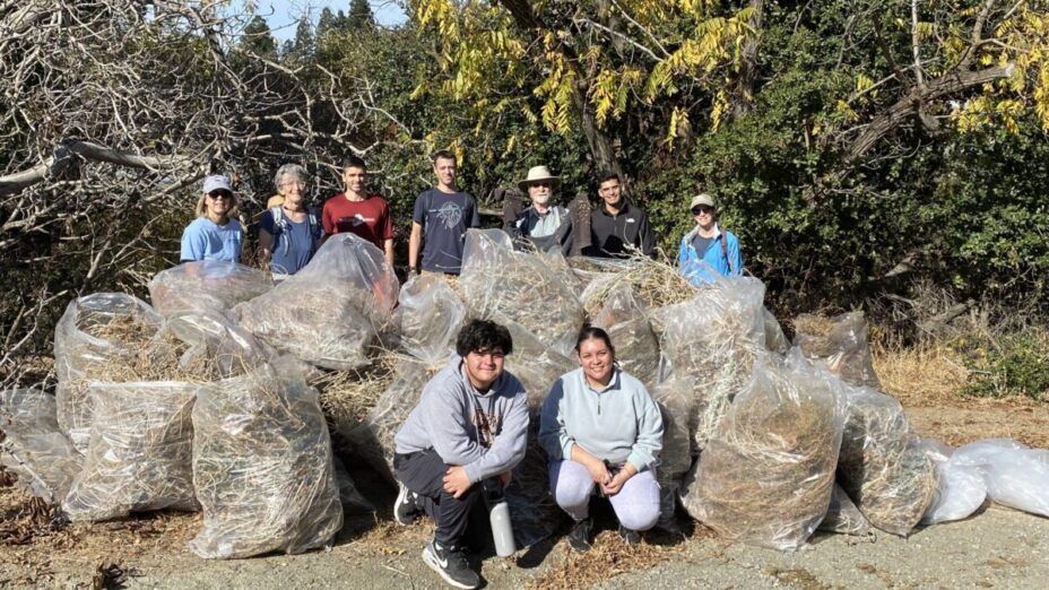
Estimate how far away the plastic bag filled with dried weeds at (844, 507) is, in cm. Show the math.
Opposite edges: (818, 528), (872, 528)
Physical size ≈ 24.9 cm
Size in pixels = 872 − 818 = 54 px
Focal length ≈ 970 px
Distance from the camera = focal length × physical size ÷ size in pixels = 970 × 24.9 ÷ 54 = 447.3 cm
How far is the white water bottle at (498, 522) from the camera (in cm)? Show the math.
Opposite edges: (493, 478), (506, 557)
Physical size ≈ 34.1 cm
Size in pixels = √((506 − 493)² + (557 − 478)²) = 80 px
Distance from the camera = focal length × physical size ÷ size in pixels = 970 × 34.1 ÷ 80 = 413.5 cm
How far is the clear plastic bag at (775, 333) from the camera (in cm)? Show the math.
Opposite edges: (763, 307), (787, 351)
Physical size ≈ 26.5 cm
Size in pixels = √((787 − 763)² + (351 − 307)²) = 50 px
Distance from the camera = focal length × physical size ÷ size in pixels = 970 × 26.5 ÷ 50 = 514.1 cm
